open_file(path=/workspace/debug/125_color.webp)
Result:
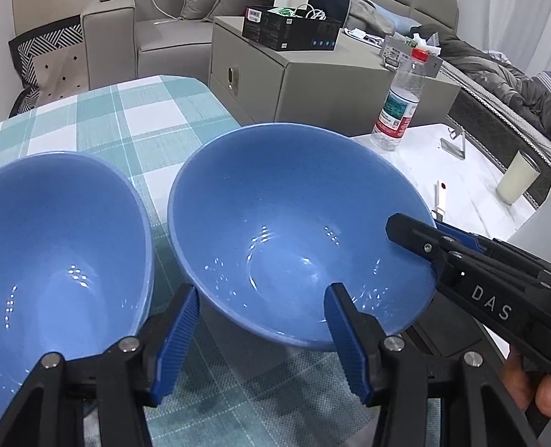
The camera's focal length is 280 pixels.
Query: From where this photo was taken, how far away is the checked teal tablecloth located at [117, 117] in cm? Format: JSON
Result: {"result_cm": 32.6}
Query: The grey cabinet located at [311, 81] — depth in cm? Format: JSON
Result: {"result_cm": 48.5}
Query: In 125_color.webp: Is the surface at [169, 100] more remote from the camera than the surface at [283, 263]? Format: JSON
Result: {"result": true}
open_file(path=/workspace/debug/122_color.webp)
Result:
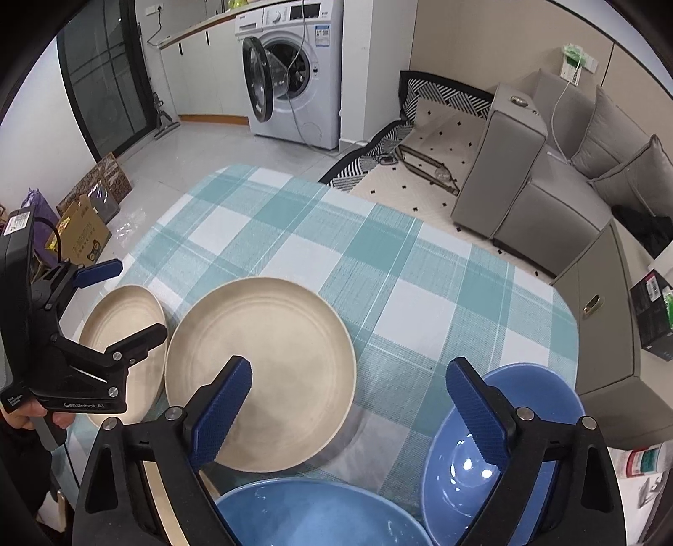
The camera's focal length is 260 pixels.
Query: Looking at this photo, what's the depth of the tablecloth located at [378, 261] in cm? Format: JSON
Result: {"result_cm": 31.4}
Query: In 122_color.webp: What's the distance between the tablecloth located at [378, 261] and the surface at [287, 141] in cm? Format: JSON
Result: {"result_cm": 133.6}
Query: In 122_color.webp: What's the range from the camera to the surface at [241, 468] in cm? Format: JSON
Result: {"result_cm": 17.2}
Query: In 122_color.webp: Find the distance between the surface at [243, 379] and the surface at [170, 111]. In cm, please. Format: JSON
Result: {"result_cm": 266.8}
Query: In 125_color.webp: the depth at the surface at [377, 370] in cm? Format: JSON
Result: {"result_cm": 6.9}
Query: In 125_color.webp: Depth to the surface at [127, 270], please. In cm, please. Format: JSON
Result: {"result_cm": 14.0}
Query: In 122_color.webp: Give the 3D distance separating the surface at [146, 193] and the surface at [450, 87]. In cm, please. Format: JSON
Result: {"result_cm": 186.6}
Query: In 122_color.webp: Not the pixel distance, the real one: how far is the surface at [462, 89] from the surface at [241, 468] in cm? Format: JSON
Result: {"result_cm": 167.0}
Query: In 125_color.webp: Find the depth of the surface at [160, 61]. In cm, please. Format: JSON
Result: {"result_cm": 81.5}
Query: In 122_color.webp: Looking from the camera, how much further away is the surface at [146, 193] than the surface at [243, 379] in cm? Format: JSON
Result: {"result_cm": 101.1}
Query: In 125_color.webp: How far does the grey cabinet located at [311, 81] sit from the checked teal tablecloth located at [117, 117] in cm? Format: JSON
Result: {"result_cm": 35.0}
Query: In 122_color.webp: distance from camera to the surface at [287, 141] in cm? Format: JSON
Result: {"result_cm": 128.9}
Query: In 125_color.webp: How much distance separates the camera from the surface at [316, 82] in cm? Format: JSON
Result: {"result_cm": 49.0}
